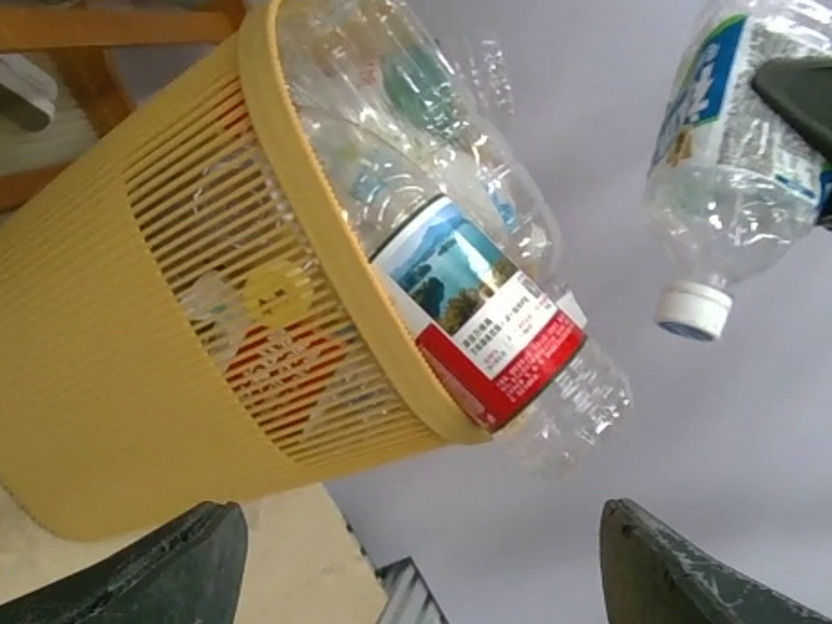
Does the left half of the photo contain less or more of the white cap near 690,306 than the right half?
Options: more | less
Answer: less
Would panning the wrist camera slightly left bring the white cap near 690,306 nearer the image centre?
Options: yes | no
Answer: no
